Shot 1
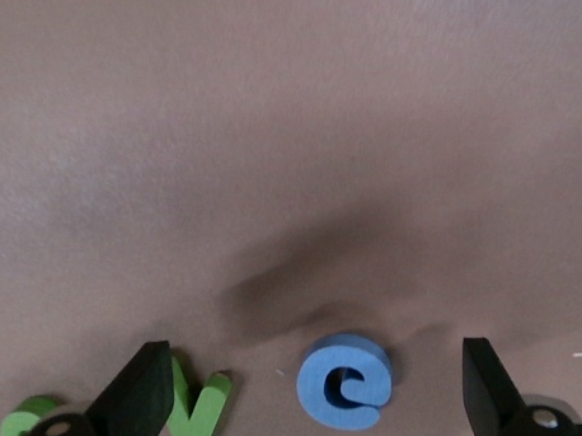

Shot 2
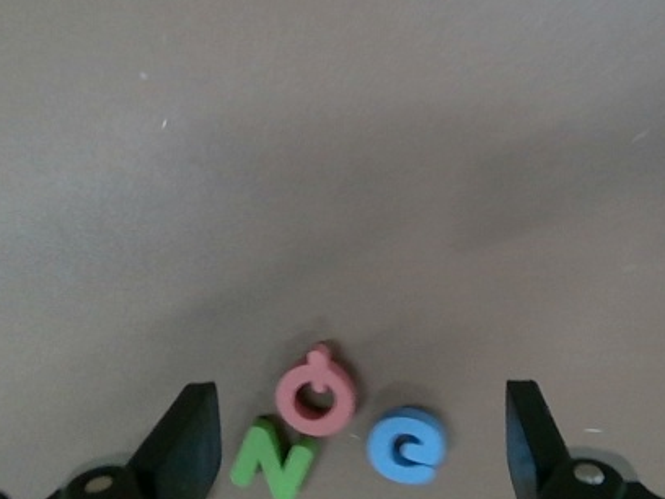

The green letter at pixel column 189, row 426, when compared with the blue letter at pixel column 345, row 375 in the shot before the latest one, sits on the left.
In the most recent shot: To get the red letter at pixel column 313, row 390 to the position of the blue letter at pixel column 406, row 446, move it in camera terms 0.040 metres to the right, 0.022 metres down and 0.005 metres back.
